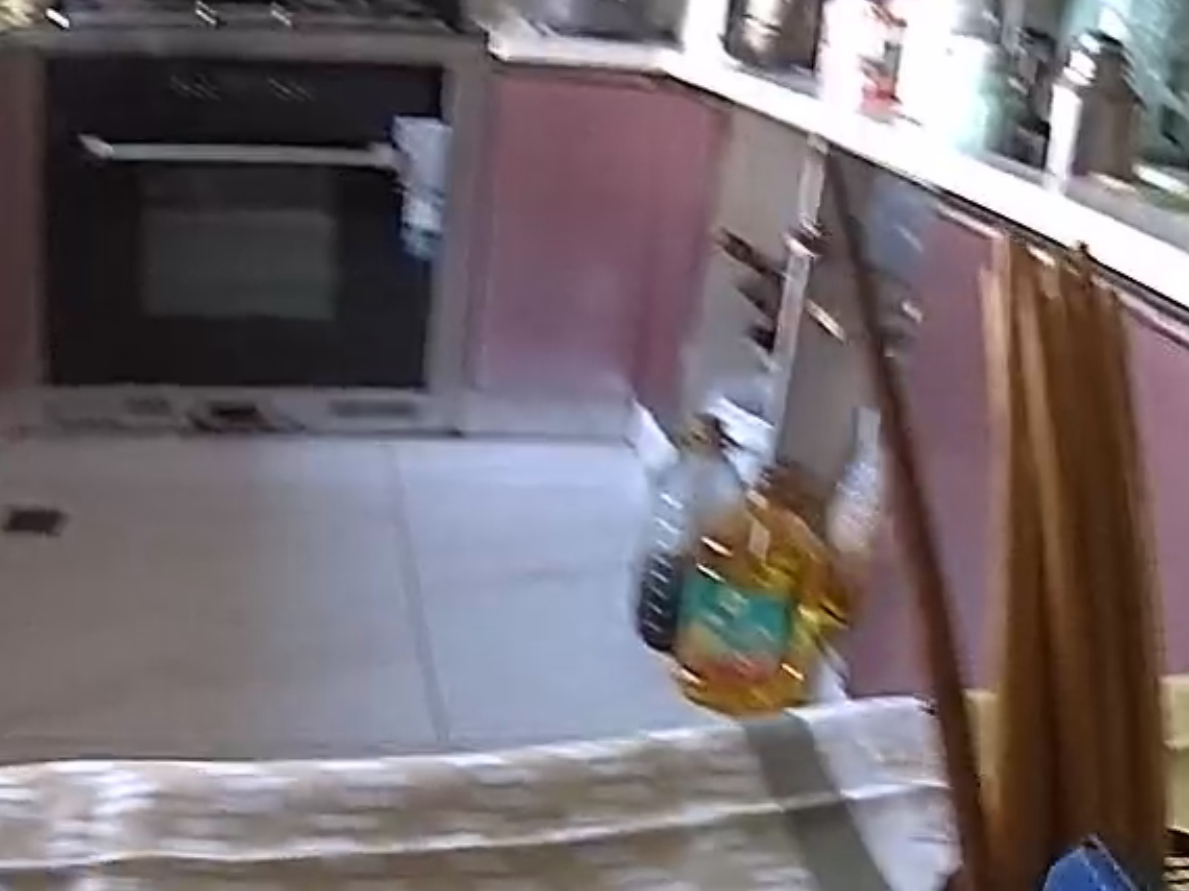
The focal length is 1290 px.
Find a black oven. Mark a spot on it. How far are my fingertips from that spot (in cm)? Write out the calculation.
Where the fingertips would meet: pixel (518, 826), depth ≈ 13.1 cm
Black oven: pixel (240, 215), depth ≈ 229.7 cm
Forward = object depth − fingertip depth = 229.7 − 13.1 = 216.6 cm
Right of the fingertips ≈ -51.6 cm
Down from the fingertips ≈ -54.2 cm
Distance = √(forward² + right² + down²) = √(216.6² + (-51.6)² + (-54.2)²) = 229.2 cm
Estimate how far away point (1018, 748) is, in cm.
20.9
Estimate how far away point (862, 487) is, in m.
1.691
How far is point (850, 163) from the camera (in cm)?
163.9
